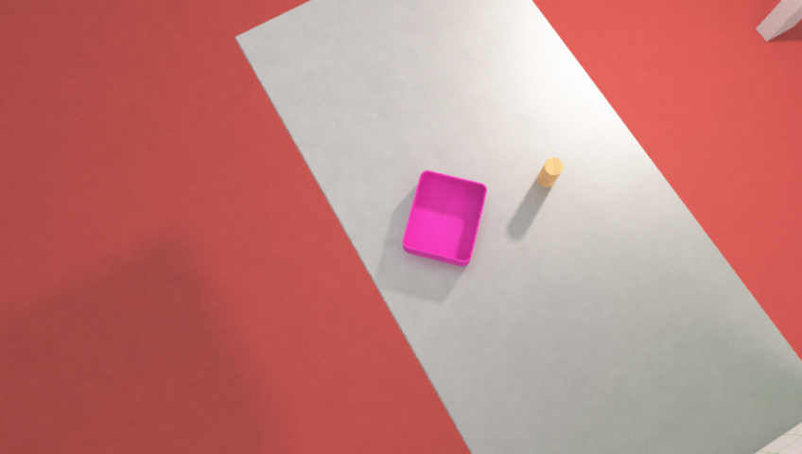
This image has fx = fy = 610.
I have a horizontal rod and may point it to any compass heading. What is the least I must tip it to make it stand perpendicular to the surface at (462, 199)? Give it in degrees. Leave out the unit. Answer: 90
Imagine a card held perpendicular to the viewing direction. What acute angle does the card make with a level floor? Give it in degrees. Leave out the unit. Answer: 17
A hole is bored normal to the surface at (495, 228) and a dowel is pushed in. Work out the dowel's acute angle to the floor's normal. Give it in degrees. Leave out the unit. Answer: 0
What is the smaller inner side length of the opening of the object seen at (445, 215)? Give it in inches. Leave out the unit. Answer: 4.5
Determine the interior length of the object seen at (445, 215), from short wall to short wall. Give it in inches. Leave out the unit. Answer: 5.4
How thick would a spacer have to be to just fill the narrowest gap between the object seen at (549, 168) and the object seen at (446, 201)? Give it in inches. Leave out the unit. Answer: 3.9
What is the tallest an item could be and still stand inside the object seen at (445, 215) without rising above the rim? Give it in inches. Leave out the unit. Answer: 1.3
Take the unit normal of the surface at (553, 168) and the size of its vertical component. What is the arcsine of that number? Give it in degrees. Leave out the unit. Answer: 88
